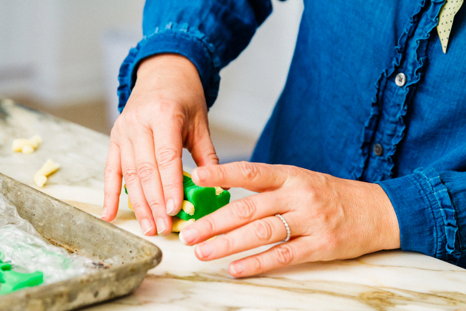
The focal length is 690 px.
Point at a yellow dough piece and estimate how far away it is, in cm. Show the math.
Location: (26, 144)
Opposite edges: (11, 148), (41, 140)
Apparent size = sqrt((41 - 11)^2 + (148 - 140)^2) = 31 px
True size: about 3.0 cm
Distance from the camera = focal length * true size / apparent size = 690 * 3.0 / 31 = 66.8 cm
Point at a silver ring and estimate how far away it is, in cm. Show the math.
Location: (286, 227)
Opposite edges: (279, 214), (288, 240)
Apparent size = sqrt((288 - 279)^2 + (240 - 214)^2) = 28 px
True size: about 2.1 cm
Distance from the camera = focal length * true size / apparent size = 690 * 2.1 / 28 = 51.8 cm
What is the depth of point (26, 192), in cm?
50.5
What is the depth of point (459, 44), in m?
0.586
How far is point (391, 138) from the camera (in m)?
0.644
